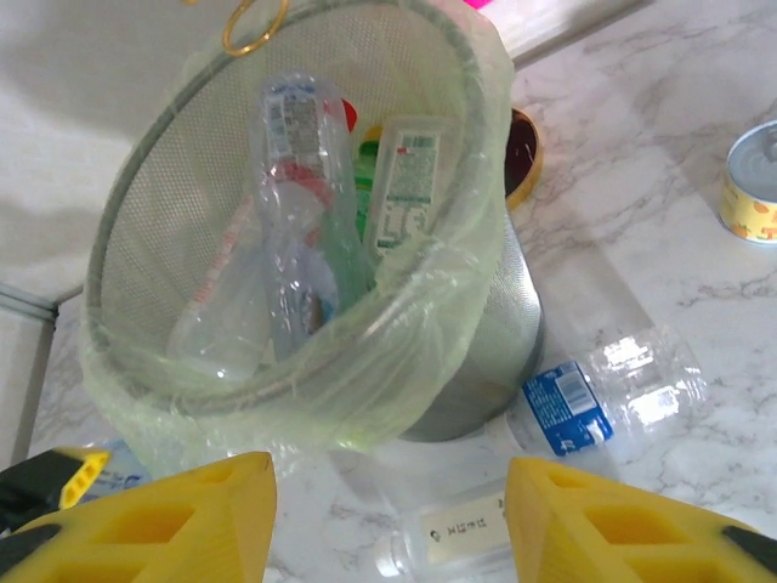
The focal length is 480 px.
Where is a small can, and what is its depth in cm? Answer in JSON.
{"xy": [748, 205], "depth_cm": 35.6}
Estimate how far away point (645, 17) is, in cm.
52.2
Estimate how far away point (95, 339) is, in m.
0.263
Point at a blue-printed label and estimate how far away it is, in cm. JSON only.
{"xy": [565, 406], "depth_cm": 34.9}
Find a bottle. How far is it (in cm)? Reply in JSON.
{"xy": [629, 391], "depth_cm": 38.1}
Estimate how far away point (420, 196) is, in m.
0.272
